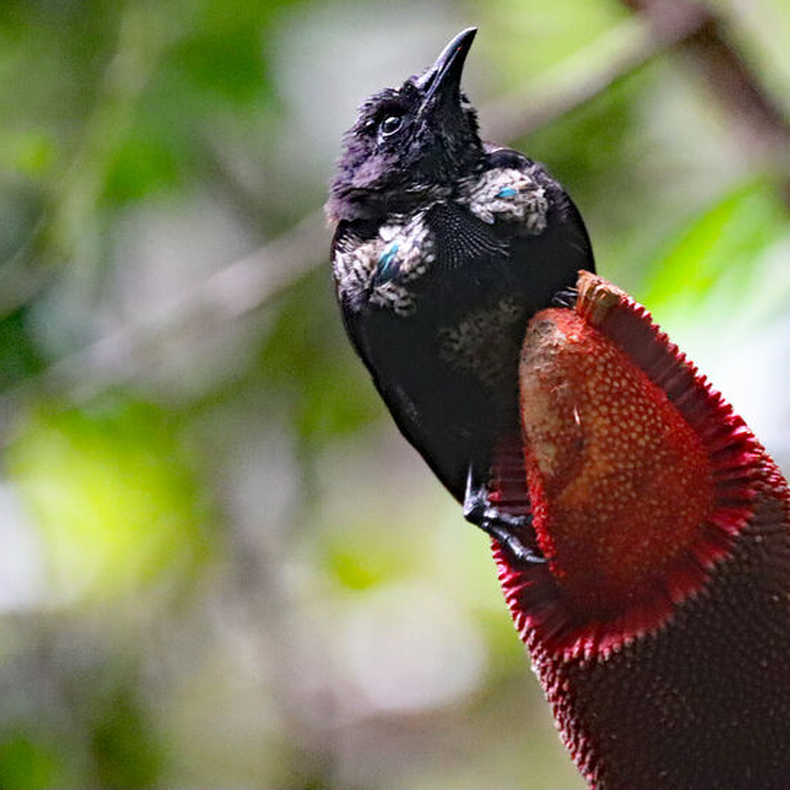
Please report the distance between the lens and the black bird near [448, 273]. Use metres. The camera is 0.37 metres from the black bird near [448, 273].
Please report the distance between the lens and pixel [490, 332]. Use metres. The camera is 0.37 metres from pixel [490, 332].
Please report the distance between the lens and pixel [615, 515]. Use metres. The camera is 0.36 metres from pixel [615, 515].
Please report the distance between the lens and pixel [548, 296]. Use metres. The camera is 0.38 metres from pixel [548, 296].
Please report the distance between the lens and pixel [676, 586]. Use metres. The camera is 0.37 metres from pixel [676, 586].
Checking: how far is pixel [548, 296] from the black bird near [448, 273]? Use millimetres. Around 19 millimetres.
